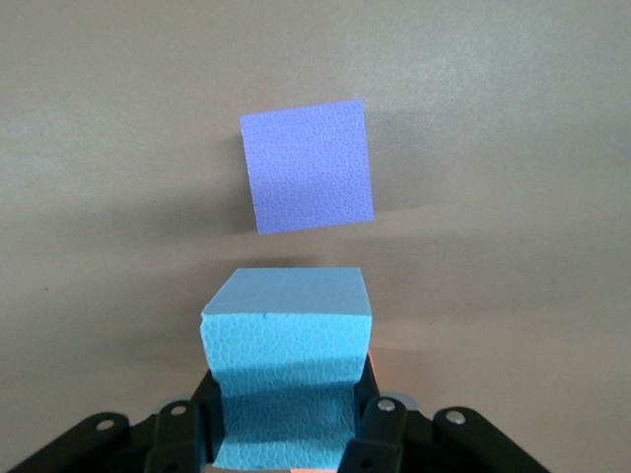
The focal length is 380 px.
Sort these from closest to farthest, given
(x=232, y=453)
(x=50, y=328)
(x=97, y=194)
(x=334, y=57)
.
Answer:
1. (x=232, y=453)
2. (x=334, y=57)
3. (x=97, y=194)
4. (x=50, y=328)

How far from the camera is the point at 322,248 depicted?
0.822 ft

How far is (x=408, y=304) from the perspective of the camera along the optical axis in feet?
0.85

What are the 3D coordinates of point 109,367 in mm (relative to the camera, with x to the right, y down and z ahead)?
(-150, 93, 273)

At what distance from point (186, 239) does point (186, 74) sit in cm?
10.2

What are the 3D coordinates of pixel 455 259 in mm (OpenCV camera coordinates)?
(90, 14, 251)

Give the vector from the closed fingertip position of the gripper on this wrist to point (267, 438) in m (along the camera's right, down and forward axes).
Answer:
(-0.007, 0.012, -0.027)

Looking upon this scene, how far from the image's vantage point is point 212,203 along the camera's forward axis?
245mm

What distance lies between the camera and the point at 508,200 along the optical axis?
24.1 cm

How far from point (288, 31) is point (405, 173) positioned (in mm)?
109

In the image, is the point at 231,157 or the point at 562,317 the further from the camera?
the point at 562,317

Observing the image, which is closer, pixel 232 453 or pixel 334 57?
pixel 232 453

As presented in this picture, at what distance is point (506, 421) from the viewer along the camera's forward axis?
279 mm

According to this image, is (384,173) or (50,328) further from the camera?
(50,328)

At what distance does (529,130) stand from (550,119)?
1.3 centimetres

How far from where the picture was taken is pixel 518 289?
0.836ft

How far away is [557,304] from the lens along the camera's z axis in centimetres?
25.7

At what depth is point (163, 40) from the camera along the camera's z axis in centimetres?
22.3

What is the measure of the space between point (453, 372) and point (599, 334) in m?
0.10

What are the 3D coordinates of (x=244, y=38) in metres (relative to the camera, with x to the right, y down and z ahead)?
(-0.043, -0.117, 0.222)

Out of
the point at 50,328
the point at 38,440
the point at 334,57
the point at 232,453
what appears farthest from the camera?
the point at 38,440

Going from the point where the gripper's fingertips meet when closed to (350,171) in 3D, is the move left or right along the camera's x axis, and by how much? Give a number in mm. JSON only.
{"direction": "right", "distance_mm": 26}

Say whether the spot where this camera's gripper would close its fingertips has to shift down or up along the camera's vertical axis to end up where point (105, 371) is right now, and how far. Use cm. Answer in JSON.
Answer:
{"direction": "down", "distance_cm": 3.7}

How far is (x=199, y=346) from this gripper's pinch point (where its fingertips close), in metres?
0.13

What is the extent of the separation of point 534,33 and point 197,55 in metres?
0.20

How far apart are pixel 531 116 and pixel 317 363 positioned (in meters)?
0.20

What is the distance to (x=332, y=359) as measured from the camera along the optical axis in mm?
128
